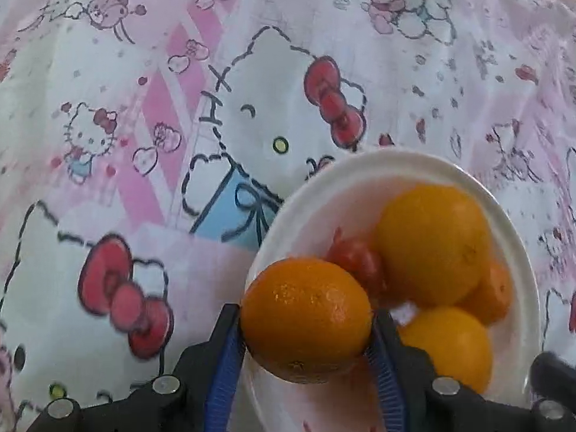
Centring the patterned cloth near (x=103, y=100) horizontally in the photo means moving it to the right.
The orange near (x=303, y=313) is the target; the vertical direction the white plate near (x=326, y=430) needs to travel in the image is up.
toward the white plate near (x=326, y=430), the camera-relative depth direction for the orange near (x=303, y=313): farther
For the patterned cloth near (x=103, y=100) to get to the orange near (x=303, y=313), it must be dragged across the image to the right.
